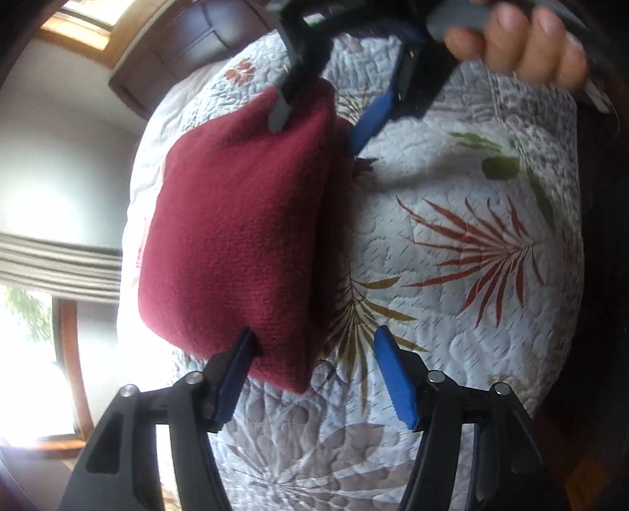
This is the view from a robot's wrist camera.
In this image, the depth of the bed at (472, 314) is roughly 5 inches.
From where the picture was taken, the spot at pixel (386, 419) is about 5 inches away.
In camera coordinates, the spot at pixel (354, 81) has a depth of 10 inches.
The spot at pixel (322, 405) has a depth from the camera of 6 inches.
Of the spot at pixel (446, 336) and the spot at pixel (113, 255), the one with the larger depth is the spot at pixel (113, 255).
